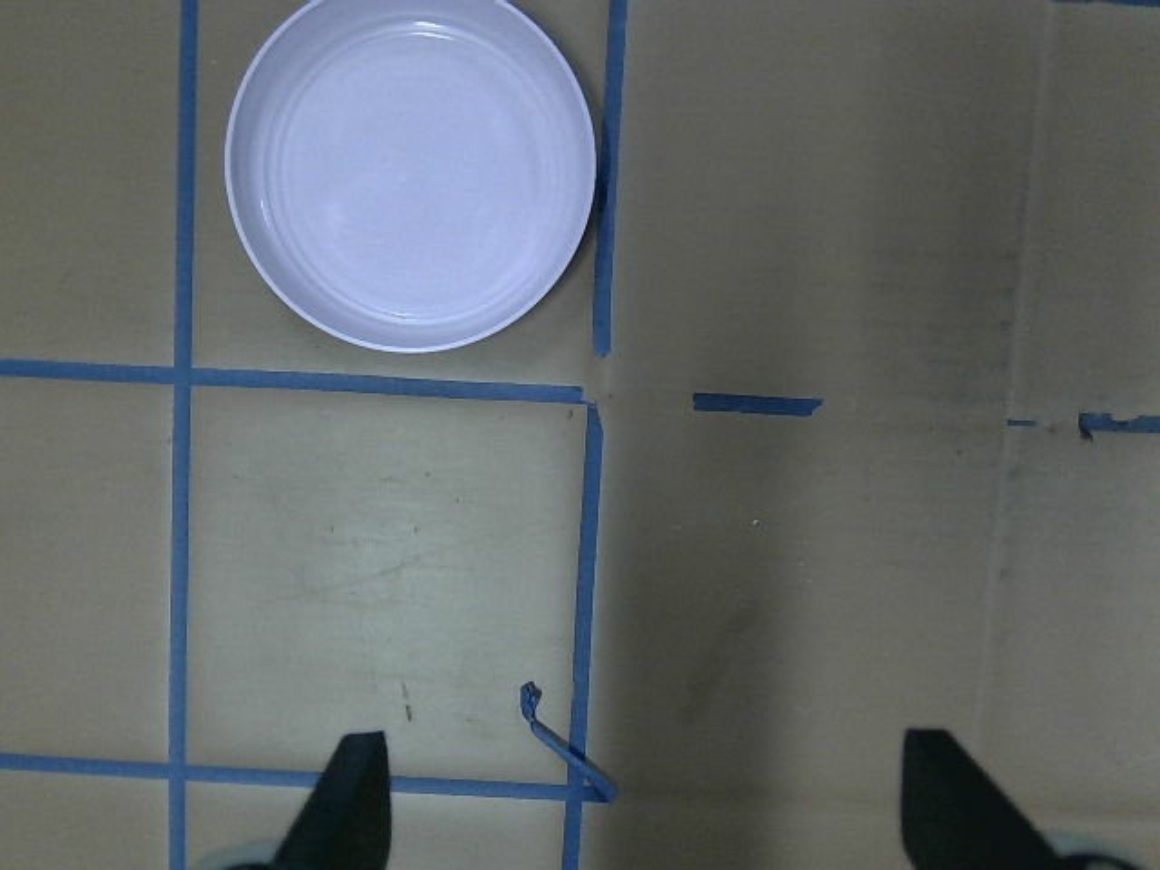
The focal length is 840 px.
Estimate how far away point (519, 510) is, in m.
0.49
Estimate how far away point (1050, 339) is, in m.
0.48
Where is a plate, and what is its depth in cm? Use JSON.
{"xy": [412, 153], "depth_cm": 47.2}
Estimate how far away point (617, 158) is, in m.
0.47
